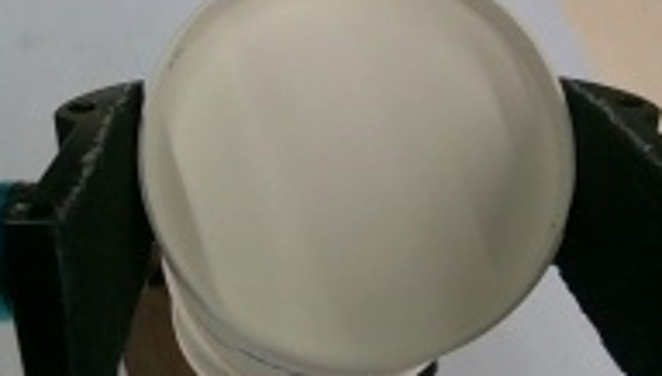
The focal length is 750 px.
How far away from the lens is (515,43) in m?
0.105

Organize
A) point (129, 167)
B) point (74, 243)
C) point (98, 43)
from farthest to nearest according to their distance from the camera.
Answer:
1. point (98, 43)
2. point (129, 167)
3. point (74, 243)

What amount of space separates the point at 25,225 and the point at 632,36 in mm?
387

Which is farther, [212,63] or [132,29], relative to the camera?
[132,29]

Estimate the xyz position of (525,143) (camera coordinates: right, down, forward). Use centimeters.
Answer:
(2.6, -0.6, 10.2)

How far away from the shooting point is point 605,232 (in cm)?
9.8

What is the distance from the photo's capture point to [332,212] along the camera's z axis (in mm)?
100

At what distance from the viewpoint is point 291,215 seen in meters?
0.100

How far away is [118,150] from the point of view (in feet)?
0.312

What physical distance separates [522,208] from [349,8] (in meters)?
0.037

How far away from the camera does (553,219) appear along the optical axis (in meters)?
0.099

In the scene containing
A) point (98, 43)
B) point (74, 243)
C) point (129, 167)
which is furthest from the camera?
point (98, 43)

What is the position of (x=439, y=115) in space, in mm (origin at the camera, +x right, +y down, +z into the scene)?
(15, -10, 104)

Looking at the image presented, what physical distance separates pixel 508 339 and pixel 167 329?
14.5 cm

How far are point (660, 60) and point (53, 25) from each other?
1.008 ft

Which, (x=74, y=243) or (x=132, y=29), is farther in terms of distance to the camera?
(x=132, y=29)

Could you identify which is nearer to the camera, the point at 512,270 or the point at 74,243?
the point at 74,243

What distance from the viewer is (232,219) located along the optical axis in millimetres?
99

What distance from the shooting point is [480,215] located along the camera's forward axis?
10.1 centimetres

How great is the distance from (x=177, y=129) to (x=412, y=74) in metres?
0.034

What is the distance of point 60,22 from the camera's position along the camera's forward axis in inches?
13.67

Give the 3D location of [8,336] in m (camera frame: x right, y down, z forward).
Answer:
(-0.133, 0.061, 0.302)
